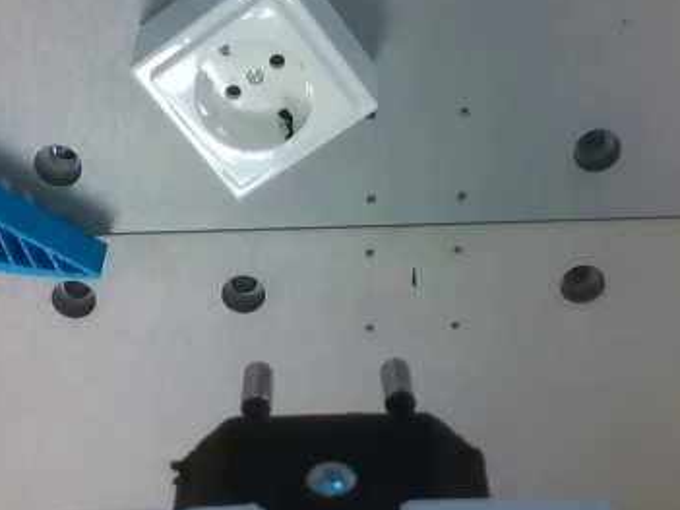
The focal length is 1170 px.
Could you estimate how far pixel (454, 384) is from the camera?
0.510 m
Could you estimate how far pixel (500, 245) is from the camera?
0.479 m
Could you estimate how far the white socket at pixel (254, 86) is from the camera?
0.407 m
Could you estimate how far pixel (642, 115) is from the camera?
0.454 m
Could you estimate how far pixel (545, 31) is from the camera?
0.436 m
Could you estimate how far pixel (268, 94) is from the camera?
0.408 m
